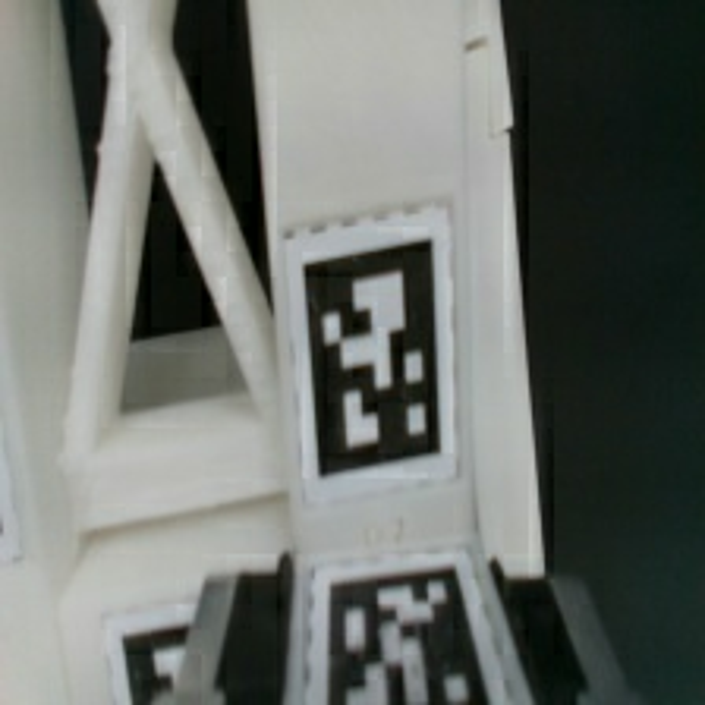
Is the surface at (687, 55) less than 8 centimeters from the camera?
No.
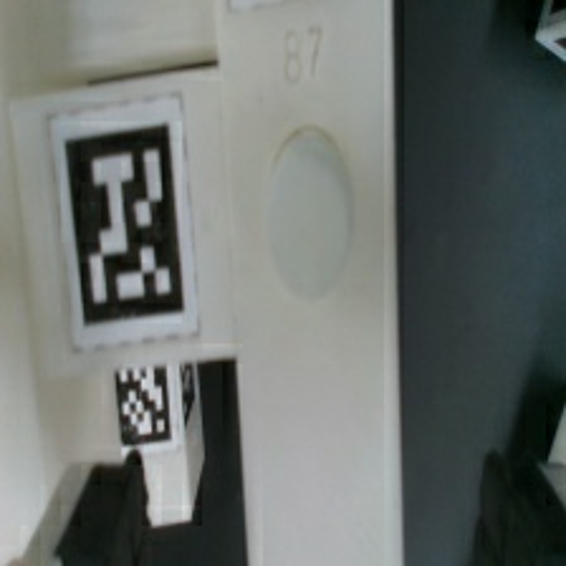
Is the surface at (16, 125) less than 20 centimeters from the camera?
Yes.
